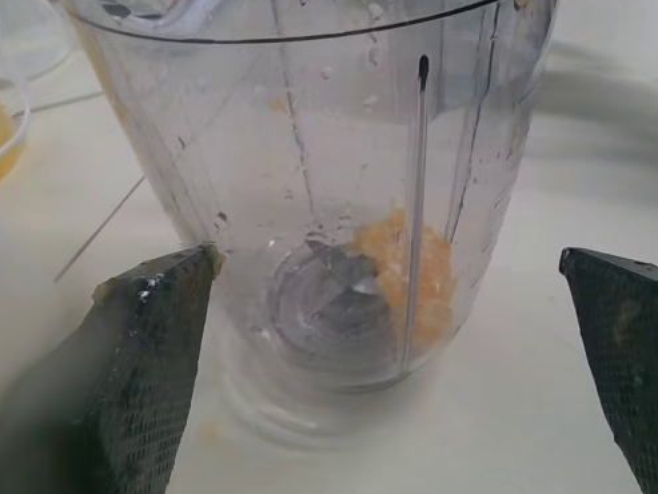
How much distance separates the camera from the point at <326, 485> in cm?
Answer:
19.4 cm
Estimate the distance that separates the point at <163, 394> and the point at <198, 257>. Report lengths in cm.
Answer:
3.0 cm
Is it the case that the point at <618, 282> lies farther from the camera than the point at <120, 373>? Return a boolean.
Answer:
true
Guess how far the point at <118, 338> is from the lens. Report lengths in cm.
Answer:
6.4 cm
